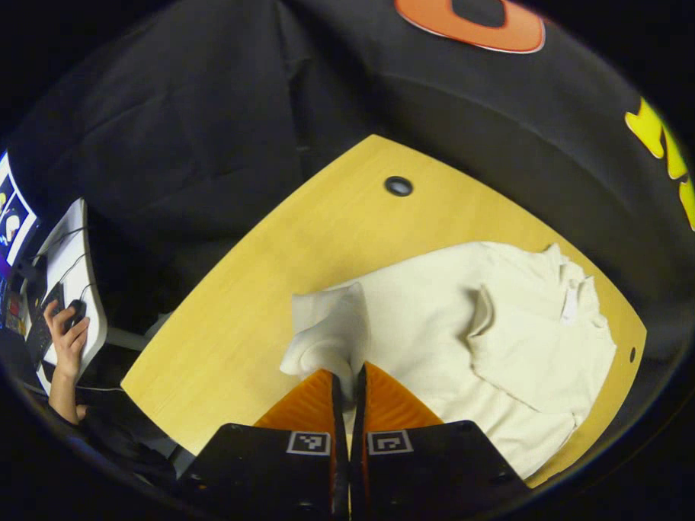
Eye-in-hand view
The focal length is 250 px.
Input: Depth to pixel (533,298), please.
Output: 30.8 centimetres.
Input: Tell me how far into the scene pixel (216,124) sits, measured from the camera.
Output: 42.0 centimetres.
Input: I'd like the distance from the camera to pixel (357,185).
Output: 40.3 centimetres.
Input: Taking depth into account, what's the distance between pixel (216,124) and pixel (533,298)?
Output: 75.0 centimetres.
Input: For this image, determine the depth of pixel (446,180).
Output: 42.3 centimetres.
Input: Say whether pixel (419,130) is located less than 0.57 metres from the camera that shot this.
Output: Yep.
